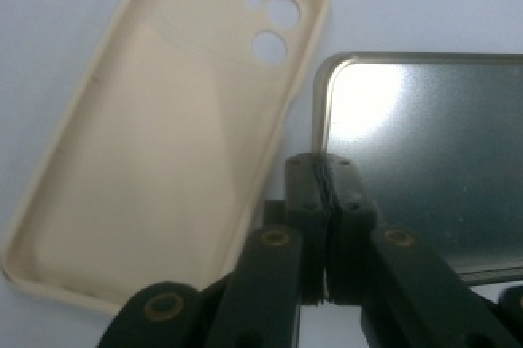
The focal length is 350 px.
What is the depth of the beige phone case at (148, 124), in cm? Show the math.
Actual size ~ 8.6 cm
Edge pixels: (75, 97), (267, 168)
Size in the image = sqrt((267 - 75)**2 + (168 - 97)**2) = 205 px
Distance from the camera = focal length * actual size / size in the image = 350 * 8.6 / 205 = 14.7 cm
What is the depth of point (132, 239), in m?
0.141
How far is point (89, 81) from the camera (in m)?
0.145
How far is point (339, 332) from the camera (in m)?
0.156
